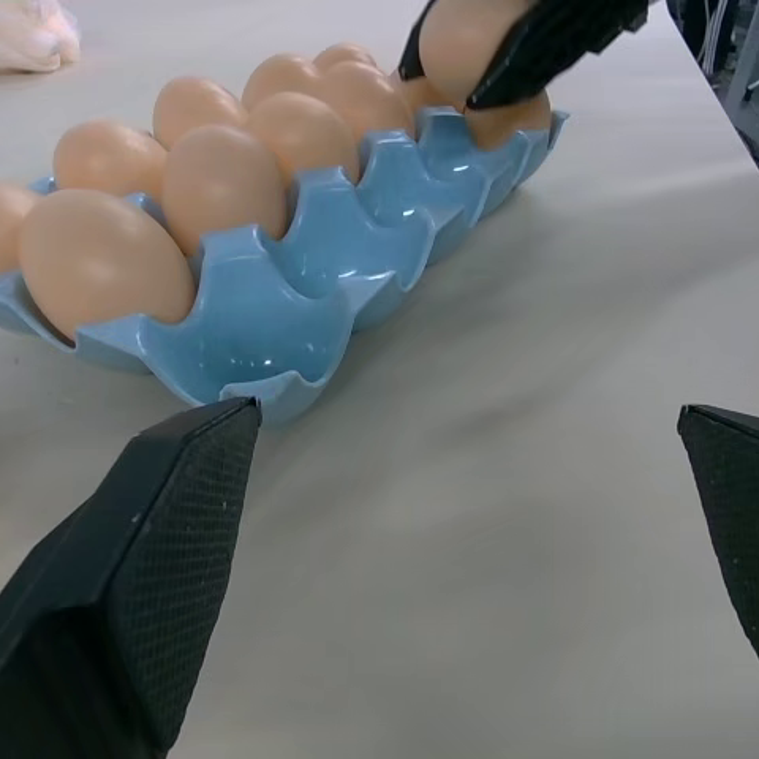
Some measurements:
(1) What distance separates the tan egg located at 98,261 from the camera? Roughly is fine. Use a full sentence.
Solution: Looking through the camera, the tan egg located at 98,261 is about 0.16 m away.
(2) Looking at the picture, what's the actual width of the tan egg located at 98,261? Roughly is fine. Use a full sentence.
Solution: To grasp the tan egg located at 98,261, the gripper must open about 0.04 m.
